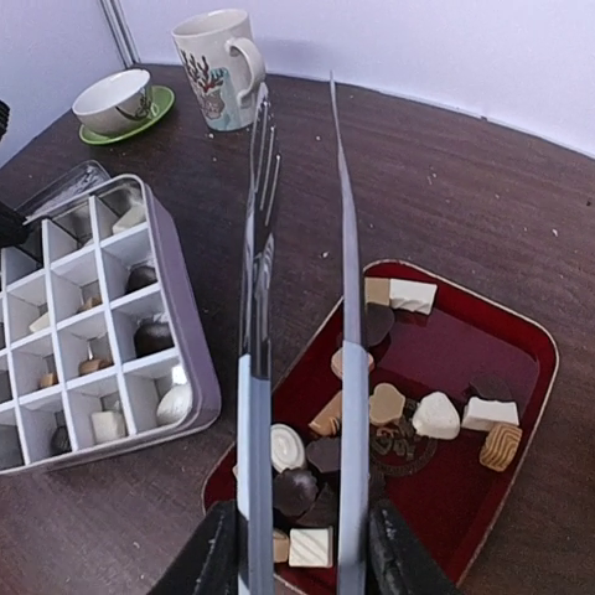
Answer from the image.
How far is the red tray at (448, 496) from the end of the gripper fingers? [centimetres]
19.0 cm
By how much, and which way, is the chocolate at (294, 486) off to the side of the gripper? [centimetres]
0.3 cm left
Could you work out how far sideways the hand needs to shift to line up with the pale divided plastic box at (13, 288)? [centimetres]
21.9 cm left
How much approach distance remains between the fingertips and the chocolate at (294, 486)? [centimetres]
10.8 cm
How far must I push the gripper forward so the fingertips line up with the pale divided plastic box? [centimetres]
18.8 cm
